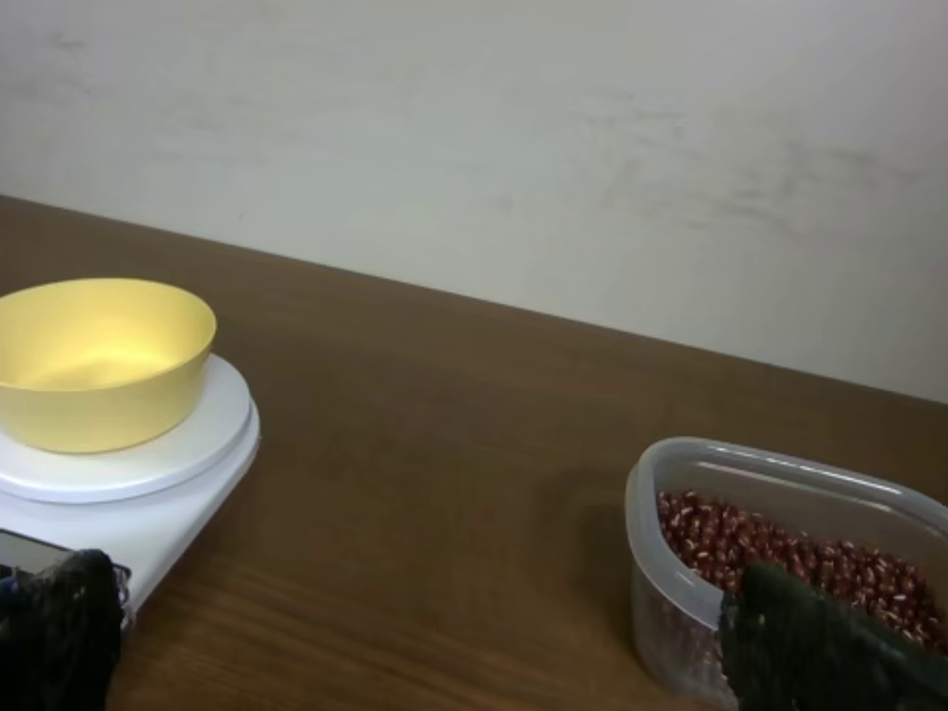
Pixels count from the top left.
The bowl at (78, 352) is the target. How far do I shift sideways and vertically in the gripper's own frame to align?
0.21 meters left; 0.08 meters down
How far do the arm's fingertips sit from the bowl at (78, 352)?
approx. 0.34 meters
